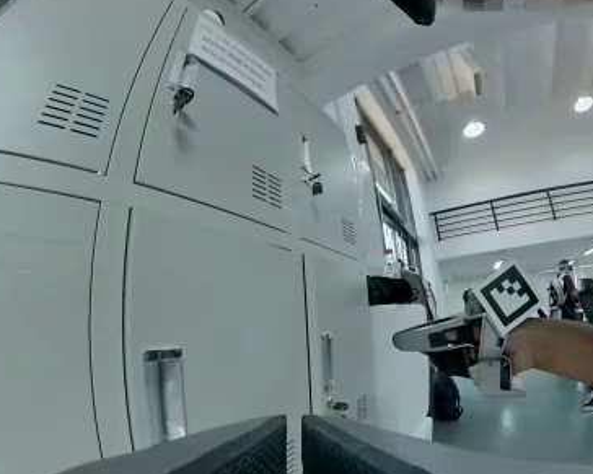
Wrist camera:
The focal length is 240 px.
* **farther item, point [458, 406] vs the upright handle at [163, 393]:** Point [458, 406].
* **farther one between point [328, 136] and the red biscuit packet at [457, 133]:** Not in the image.
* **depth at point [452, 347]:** 10.5 inches.
